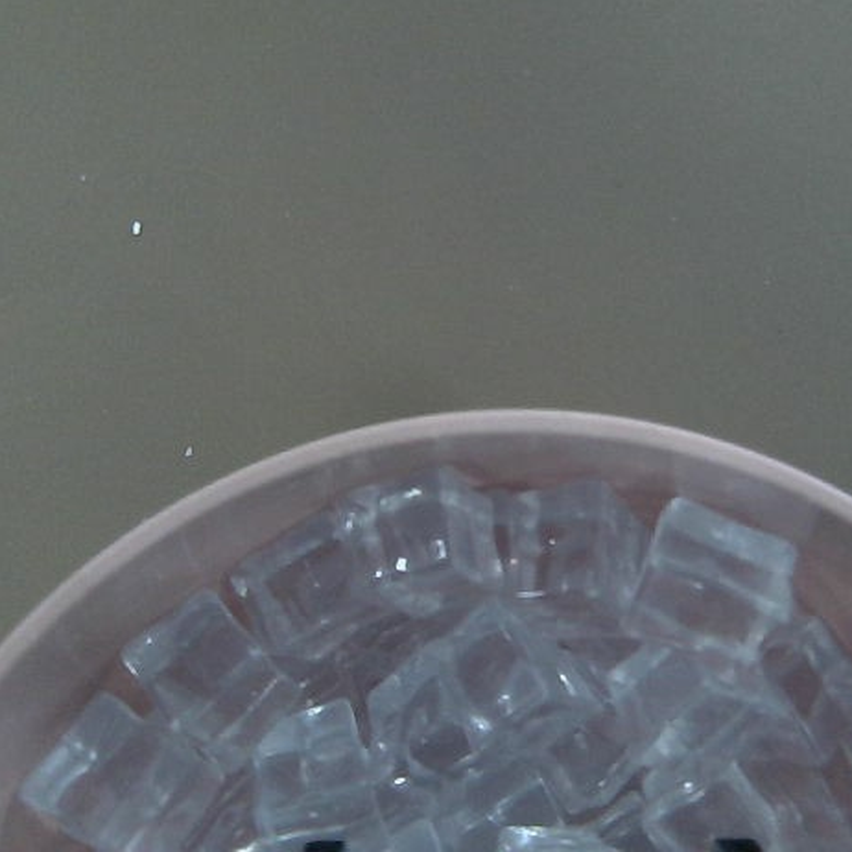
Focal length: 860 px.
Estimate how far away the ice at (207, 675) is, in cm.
16.5
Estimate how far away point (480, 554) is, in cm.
16.0
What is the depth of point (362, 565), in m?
0.16
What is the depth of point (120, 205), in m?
0.23
